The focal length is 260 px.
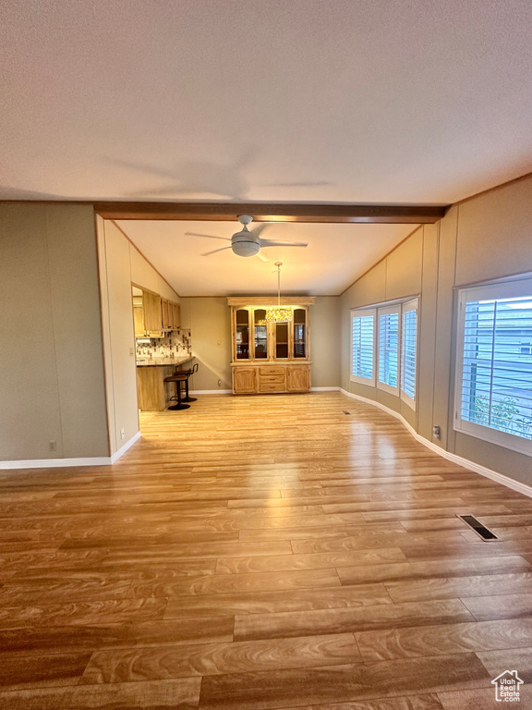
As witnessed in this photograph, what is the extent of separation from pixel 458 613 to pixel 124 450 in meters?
3.47

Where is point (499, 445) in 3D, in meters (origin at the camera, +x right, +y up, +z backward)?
(2.28, -0.88, -2.52)

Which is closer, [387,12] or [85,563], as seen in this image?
[387,12]

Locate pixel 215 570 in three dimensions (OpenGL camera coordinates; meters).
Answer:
(-0.32, -1.35, -1.62)

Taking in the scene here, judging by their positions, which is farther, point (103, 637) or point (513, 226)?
point (513, 226)

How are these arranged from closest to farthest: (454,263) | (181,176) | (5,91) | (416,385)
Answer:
(5,91) → (181,176) → (454,263) → (416,385)

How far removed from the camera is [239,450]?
3.32 meters

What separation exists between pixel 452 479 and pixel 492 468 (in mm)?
417

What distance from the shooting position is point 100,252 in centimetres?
293

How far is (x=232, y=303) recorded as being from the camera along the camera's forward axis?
20.0 ft

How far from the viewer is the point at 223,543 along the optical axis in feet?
6.03

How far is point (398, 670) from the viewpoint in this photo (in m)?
1.12

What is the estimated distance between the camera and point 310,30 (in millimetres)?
1229

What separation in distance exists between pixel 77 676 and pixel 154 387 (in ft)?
14.5

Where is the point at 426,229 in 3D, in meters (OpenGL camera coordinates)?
(2.09, 1.63, -3.36)

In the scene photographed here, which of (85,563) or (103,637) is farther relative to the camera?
(85,563)

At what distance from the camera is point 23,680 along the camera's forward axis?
1113 millimetres

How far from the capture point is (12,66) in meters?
1.36

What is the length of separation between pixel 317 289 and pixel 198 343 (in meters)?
3.26

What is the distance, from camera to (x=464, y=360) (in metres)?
2.86

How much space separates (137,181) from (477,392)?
3981 mm

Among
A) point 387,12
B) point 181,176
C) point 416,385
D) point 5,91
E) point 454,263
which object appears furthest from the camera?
point 416,385

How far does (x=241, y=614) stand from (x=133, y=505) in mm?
1402
